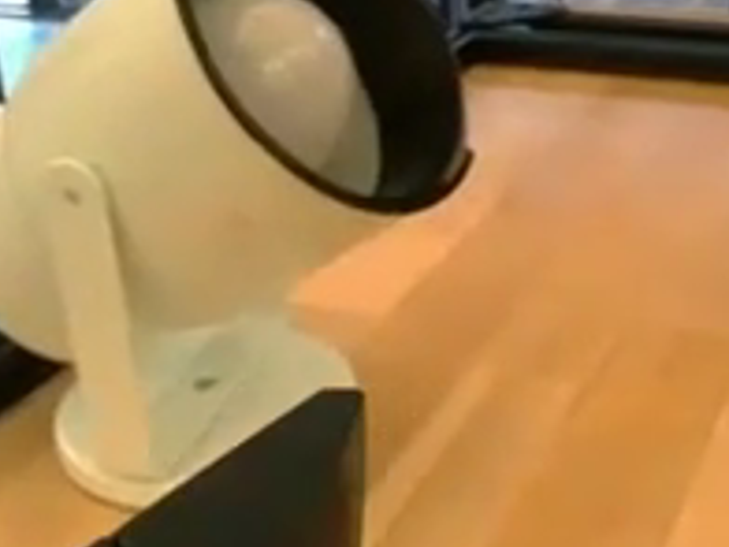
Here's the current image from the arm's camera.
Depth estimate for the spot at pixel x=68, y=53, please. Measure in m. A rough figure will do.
0.35
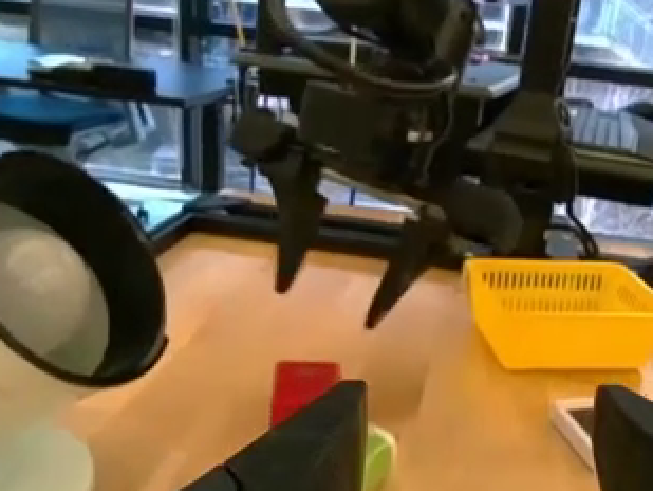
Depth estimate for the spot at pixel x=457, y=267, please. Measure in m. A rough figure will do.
0.73
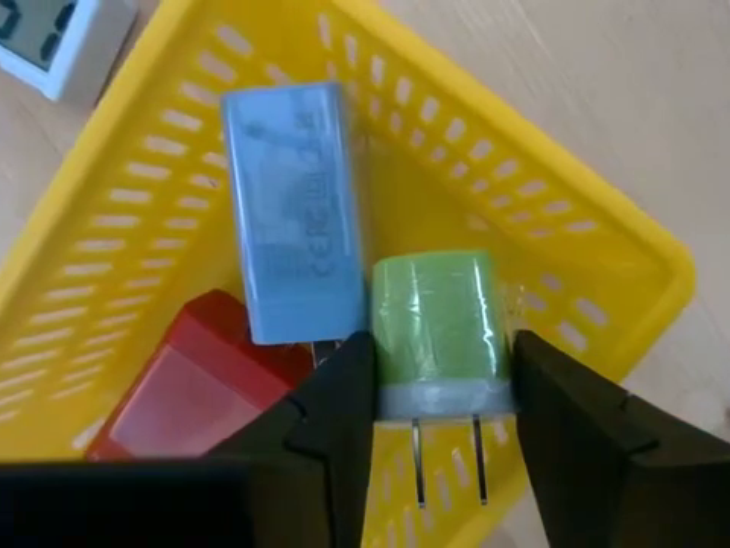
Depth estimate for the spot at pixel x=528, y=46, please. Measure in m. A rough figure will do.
0.14
